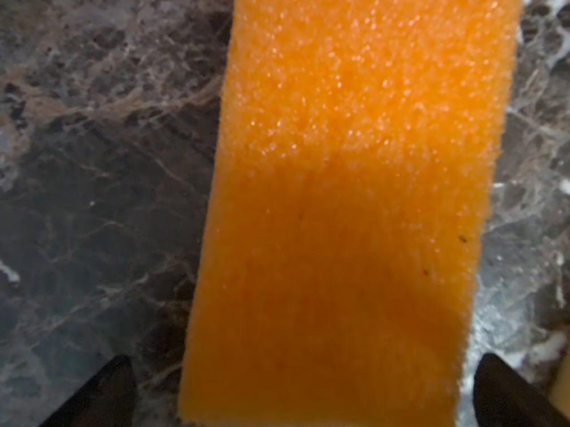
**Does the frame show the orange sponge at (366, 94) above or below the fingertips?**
Above

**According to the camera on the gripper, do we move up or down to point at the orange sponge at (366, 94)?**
Up

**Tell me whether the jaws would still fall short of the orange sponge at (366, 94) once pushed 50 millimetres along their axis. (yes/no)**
No

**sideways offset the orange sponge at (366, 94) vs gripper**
Right: 15 millimetres

